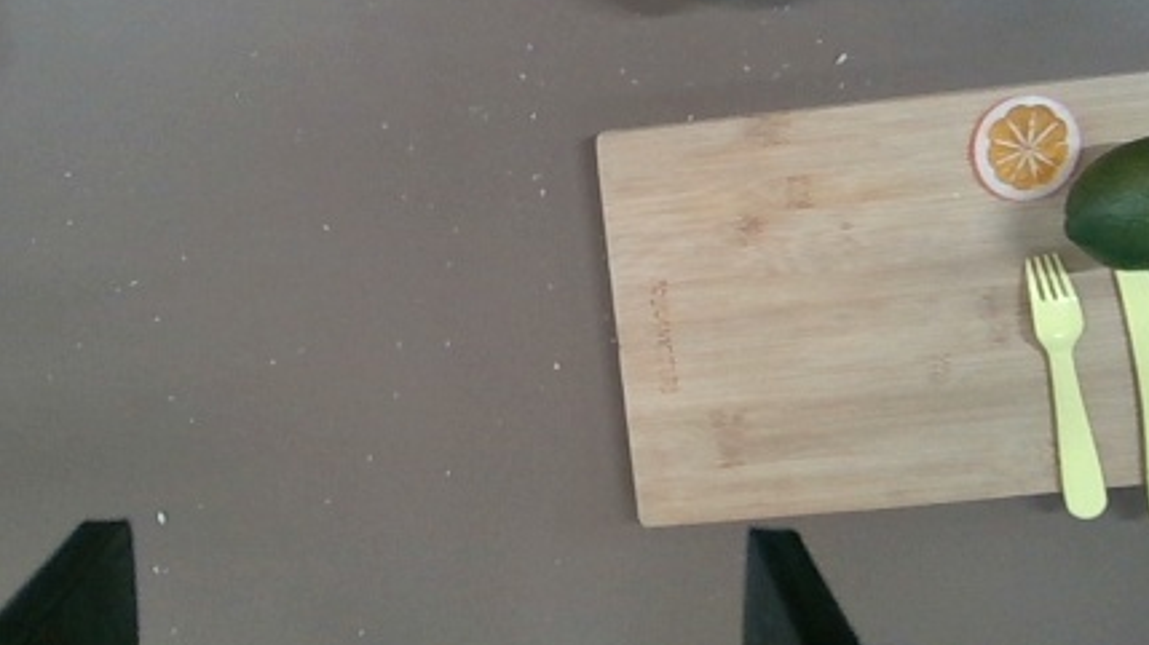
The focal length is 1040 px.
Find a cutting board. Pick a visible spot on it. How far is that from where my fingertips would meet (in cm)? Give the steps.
Where the fingertips would meet: at (449, 553), depth ≈ 16.4 cm
Cutting board: at (834, 306), depth ≈ 58.8 cm
Ahead = object depth − fingertip depth = 58.8 − 16.4 = 42.4 cm
Right of the fingertips ≈ 19.0 cm
Down from the fingertips ≈ 1.4 cm
Straight-line distance = √(ahead² + right² + down²) = √(42.4² + 19.0² + 1.4²) = 46.5 cm
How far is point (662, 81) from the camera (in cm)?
58.9
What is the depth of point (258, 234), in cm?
62.2
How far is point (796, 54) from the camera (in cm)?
58.1
